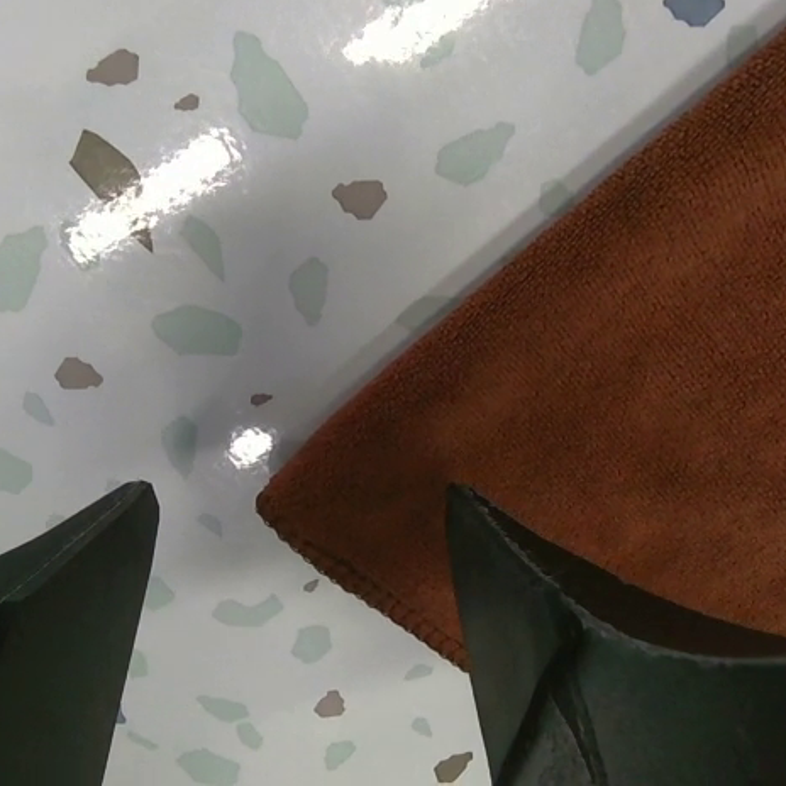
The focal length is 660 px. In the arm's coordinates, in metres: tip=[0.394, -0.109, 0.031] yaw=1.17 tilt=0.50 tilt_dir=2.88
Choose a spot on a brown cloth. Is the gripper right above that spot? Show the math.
Brown cloth: pixel (649, 387)
Going straight down, the gripper lands at: (303, 471)
Offset right in the image ≈ 0.078 m
Offset up in the image ≈ 0.022 m
Image right, in the arm's axes = (cos(yaw), sin(yaw)) = (cos(1.17), sin(1.17)) = (0.390, 0.921)
Image up, in the arm's axes = (-sin(yaw), cos(yaw)) = (-0.921, 0.390)
Move = offset right × image right + offset up × image up = 0.078 × (0.390, 0.921) + 0.022 × (-0.921, 0.390) = (0.010, 0.080) m
Goal = tip + move = (0.394, -0.109) + (0.010, 0.080) = (0.404, -0.029) m
Distance to move = √(0.010² + 0.080²) = 0.081 m
Lined up (within 0.02 m)? 0.081 ≥ 0.02, so no
